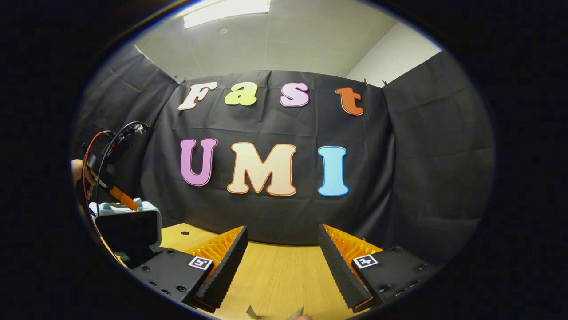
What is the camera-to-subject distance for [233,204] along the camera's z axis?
69.9 cm

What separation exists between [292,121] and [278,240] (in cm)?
77.9

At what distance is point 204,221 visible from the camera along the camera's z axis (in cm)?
68.3

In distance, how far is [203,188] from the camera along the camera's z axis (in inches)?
27.67

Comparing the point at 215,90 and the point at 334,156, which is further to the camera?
the point at 215,90

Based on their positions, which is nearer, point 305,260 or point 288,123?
point 305,260

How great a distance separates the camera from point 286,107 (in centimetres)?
83.4

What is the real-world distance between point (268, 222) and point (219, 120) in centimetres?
73.9

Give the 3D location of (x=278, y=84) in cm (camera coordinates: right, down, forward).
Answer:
(-3.9, -64.9, 87.8)

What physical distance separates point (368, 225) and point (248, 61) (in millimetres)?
2871

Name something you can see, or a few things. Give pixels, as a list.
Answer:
- suitcase [128, 226]
- table [274, 275]

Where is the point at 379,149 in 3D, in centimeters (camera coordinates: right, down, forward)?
(63.4, -10.6, 78.4)

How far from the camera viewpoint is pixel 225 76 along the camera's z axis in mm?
904

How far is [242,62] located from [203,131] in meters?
2.028

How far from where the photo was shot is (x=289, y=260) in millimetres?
522

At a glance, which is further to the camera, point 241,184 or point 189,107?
point 189,107

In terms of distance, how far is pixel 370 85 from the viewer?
0.904 m

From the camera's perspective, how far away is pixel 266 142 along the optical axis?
0.769 meters
